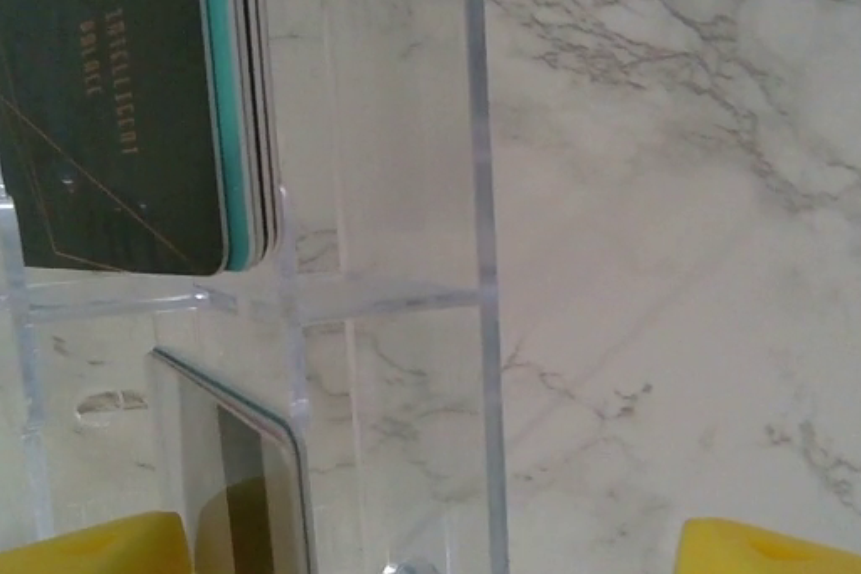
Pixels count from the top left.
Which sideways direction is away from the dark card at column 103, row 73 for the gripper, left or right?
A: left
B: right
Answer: B: right
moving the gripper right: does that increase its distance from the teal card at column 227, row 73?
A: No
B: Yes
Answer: B: Yes
